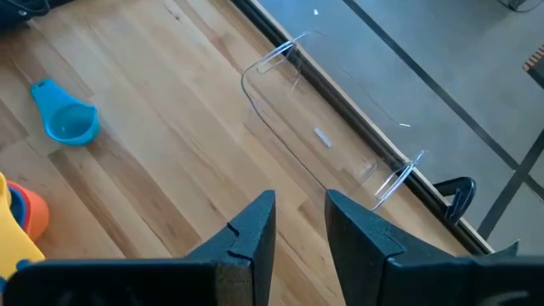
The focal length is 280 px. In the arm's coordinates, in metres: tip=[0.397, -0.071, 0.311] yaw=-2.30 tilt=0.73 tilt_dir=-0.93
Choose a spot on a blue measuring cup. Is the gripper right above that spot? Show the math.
Blue measuring cup: at (69, 115)
Going straight down, the gripper lands at: (245, 240)
Gap right in the image ≈ -0.262 m
Gap up in the image ≈ 0.167 m
Image right, in the arm's axes = (cos(yaw), sin(yaw)) = (cos(-2.30), sin(-2.30)) = (-0.666, -0.746)
Image up, in the arm's axes = (-sin(yaw), cos(yaw)) = (0.746, -0.666)
Move = gap right × image right + gap up × image up = -0.262 × (-0.666, -0.746) + 0.167 × (0.746, -0.666) = (0.299, 0.084) m
Target = tip + move = (0.397, -0.071) + (0.299, 0.084) = (0.696, 0.013) m
Length of the move = √(0.299² + 0.084²) = 0.311 m
Lined up (within 0.02 m)? 0.311 ≥ 0.02, so no
